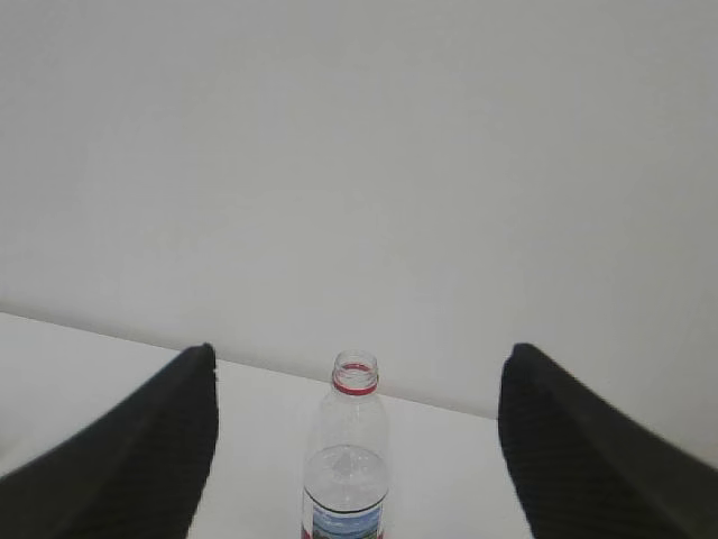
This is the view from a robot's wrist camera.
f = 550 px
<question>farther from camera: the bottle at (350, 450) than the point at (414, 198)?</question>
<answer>no</answer>
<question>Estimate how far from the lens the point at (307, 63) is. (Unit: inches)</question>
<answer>21.4 in</answer>
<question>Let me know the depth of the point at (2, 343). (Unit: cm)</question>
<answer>73.8 cm</answer>
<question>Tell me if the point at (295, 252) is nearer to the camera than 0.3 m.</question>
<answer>no</answer>
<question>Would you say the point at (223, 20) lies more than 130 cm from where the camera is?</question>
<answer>no</answer>
